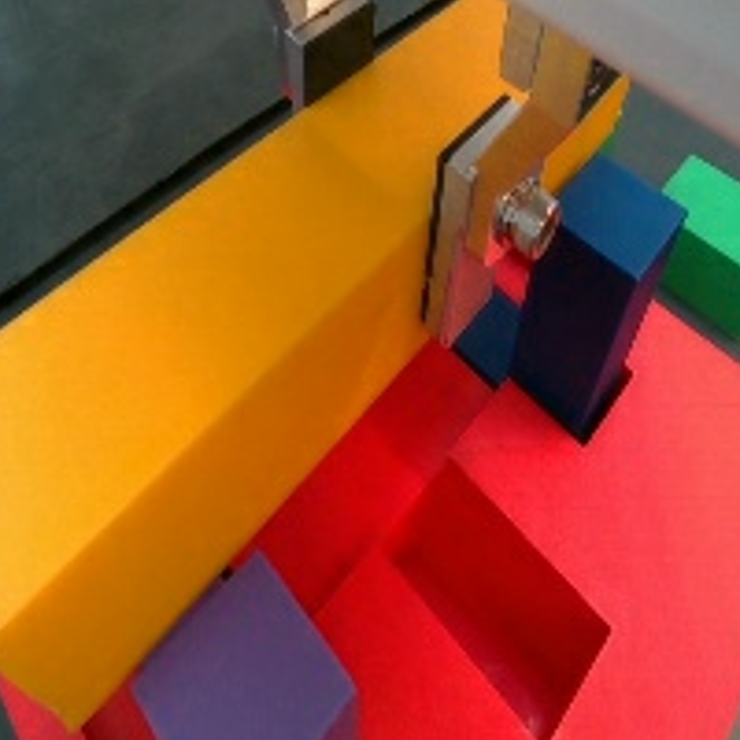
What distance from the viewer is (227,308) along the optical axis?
0.102 m

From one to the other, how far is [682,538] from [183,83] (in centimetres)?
30.7

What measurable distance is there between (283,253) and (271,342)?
0.054 feet

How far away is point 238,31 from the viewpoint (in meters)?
0.353

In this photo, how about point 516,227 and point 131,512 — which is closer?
point 131,512

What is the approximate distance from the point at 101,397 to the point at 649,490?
6.55 inches

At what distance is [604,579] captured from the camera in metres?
0.174

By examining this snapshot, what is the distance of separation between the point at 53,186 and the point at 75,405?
255mm

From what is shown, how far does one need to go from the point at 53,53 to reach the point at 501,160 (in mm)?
290

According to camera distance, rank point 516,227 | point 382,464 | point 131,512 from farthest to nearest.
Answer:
point 382,464, point 516,227, point 131,512

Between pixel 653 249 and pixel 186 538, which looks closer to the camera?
pixel 186 538

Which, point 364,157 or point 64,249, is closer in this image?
point 364,157

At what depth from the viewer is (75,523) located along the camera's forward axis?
0.266ft

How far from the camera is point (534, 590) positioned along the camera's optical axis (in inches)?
7.38

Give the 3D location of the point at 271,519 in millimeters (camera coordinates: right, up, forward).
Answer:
(-33, -37, 192)

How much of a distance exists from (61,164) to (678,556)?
314mm

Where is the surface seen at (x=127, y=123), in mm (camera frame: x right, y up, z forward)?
(-137, 104, 320)

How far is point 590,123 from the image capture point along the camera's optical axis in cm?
16.6

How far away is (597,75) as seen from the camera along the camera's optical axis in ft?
0.318

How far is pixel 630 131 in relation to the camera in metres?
0.371

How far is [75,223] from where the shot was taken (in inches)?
12.08

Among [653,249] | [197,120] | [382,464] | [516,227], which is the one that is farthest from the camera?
[197,120]

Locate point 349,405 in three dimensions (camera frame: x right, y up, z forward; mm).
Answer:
(-5, -6, 128)
